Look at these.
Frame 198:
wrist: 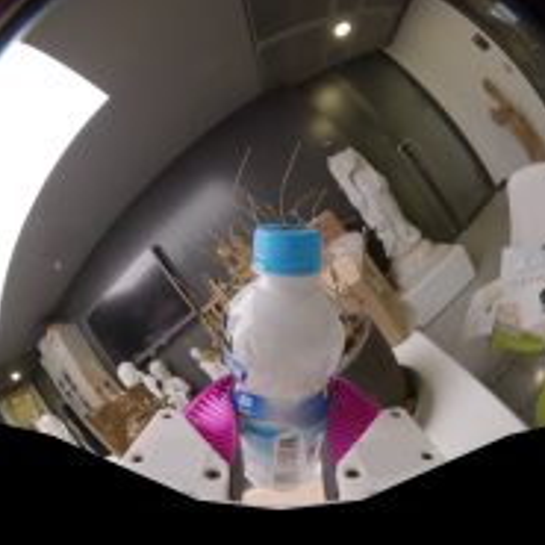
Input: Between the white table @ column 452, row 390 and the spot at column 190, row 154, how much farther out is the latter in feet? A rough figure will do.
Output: 7 feet farther.
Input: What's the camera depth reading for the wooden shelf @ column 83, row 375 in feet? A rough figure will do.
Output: It's roughly 8 feet from the lens.
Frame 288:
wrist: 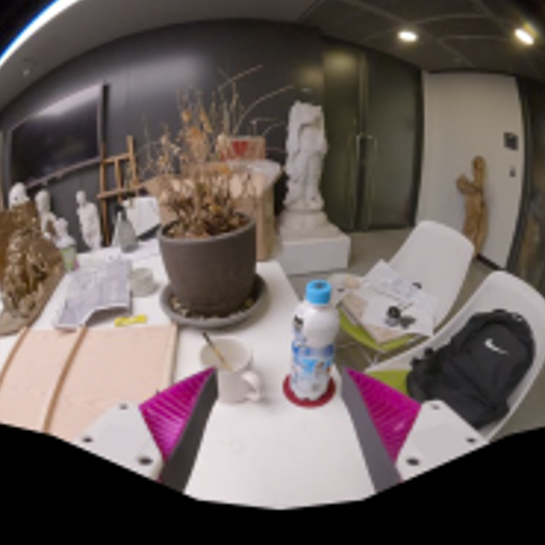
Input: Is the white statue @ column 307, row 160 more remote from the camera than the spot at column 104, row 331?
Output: Yes.
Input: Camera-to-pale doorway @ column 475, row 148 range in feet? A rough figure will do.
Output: It's 7 feet away.
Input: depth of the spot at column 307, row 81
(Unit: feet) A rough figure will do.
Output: Estimated at 7 feet.
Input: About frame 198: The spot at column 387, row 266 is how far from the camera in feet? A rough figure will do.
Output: It's roughly 8 feet from the lens.
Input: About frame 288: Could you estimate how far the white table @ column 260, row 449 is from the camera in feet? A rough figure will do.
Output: 1 foot.
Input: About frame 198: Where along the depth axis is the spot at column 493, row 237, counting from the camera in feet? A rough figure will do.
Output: It's 6 feet away.
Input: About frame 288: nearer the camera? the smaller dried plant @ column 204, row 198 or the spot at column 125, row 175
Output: It's the smaller dried plant @ column 204, row 198.
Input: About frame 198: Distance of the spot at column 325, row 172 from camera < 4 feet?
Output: No.
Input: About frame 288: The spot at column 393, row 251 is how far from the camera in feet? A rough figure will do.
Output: Around 9 feet.
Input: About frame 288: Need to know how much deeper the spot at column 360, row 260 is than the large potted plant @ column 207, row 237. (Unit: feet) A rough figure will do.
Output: Depth difference is 7 feet.
